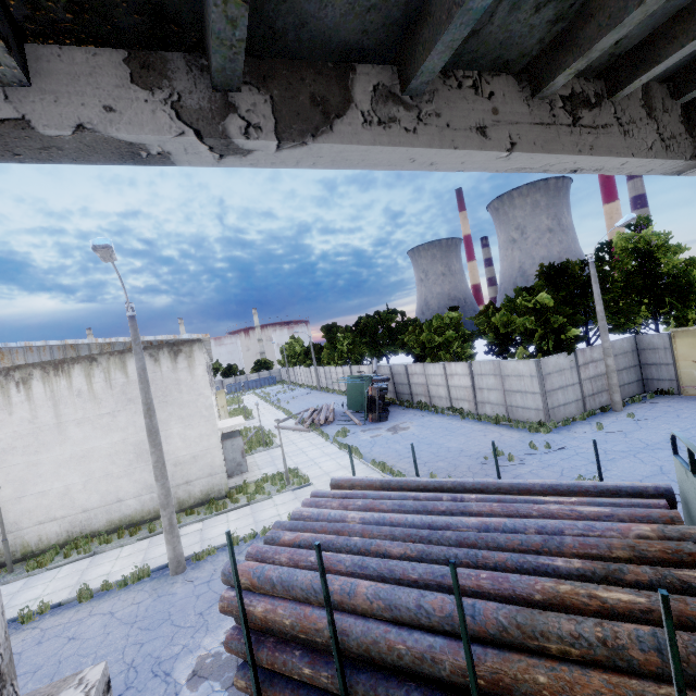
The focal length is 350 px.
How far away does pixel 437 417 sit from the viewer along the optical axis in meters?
25.7

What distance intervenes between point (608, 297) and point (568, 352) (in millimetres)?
4759

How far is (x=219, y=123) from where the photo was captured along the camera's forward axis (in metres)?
1.98

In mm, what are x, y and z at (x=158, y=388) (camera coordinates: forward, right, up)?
(16375, -8929, -1919)

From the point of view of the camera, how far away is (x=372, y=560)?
4383 mm

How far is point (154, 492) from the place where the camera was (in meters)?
16.1

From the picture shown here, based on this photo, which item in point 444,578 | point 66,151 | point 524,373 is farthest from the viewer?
point 524,373

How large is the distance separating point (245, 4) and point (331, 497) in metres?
6.75

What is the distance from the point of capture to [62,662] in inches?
332

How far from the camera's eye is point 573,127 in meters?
3.05

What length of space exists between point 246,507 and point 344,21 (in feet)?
55.8

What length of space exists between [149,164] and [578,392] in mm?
23347

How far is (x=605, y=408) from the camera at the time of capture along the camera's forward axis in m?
19.8

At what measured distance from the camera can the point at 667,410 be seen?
18312mm

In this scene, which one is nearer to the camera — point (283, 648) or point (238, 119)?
point (238, 119)

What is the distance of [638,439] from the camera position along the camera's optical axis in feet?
50.1

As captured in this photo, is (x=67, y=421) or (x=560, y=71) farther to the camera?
(x=67, y=421)

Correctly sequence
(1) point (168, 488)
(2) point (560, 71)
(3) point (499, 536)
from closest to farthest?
(2) point (560, 71) < (3) point (499, 536) < (1) point (168, 488)

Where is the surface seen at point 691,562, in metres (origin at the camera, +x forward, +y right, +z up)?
(3.40, 3.35, -2.10)

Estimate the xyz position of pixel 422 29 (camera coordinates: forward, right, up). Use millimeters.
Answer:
(2131, 456, 1948)

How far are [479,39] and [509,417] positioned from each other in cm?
2109

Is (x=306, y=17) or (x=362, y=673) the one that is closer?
(x=306, y=17)

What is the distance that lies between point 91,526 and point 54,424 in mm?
4726
